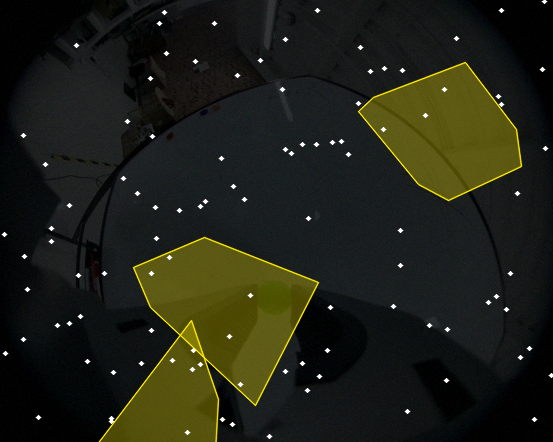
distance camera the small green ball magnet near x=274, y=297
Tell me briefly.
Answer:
Roughly 3.8 inches.
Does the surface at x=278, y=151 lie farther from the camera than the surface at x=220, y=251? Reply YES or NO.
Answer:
YES.
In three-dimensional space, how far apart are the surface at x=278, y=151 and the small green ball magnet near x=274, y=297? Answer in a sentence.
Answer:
It's about 7.7 inches.
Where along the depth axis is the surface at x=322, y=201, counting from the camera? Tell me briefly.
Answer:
Around 5.9 inches.
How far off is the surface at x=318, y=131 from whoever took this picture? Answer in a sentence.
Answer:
The camera is 7.9 inches from the surface at x=318, y=131.
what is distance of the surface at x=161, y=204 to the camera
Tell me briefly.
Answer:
7.5 inches or so.
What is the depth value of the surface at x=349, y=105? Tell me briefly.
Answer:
Estimated at 9.2 inches.
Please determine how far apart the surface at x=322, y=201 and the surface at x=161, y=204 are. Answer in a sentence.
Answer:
It comes to 10.5 inches.
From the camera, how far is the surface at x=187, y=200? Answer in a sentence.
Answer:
It's about 7.1 inches away.
